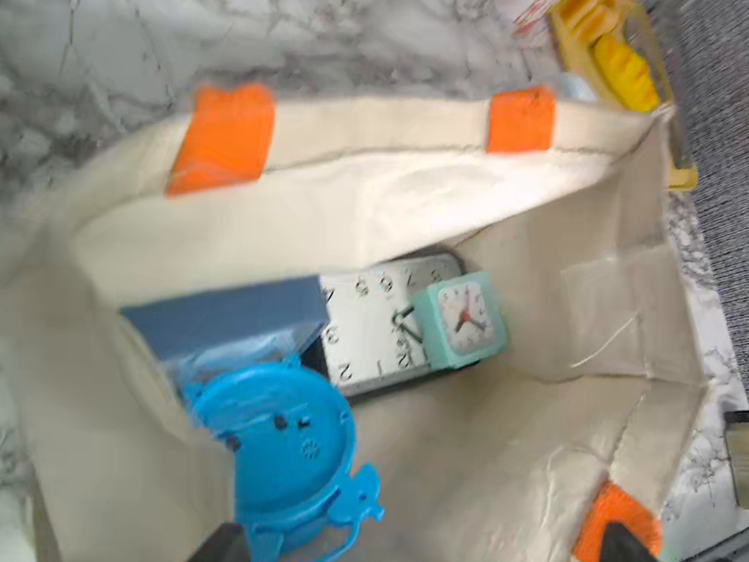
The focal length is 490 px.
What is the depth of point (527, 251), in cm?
35.7
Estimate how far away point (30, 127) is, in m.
0.329
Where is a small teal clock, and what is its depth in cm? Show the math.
Position in the image: (454, 308)
Opposite edges: (421, 333), (498, 309)
Apparent size = √((498 − 421)² + (333 − 309)²) = 81 px
Physical size ≈ 6.5 cm
Distance = focal length × physical size / apparent size = 490 × 6.5 / 81 = 39.3 cm
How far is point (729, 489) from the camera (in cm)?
58.8
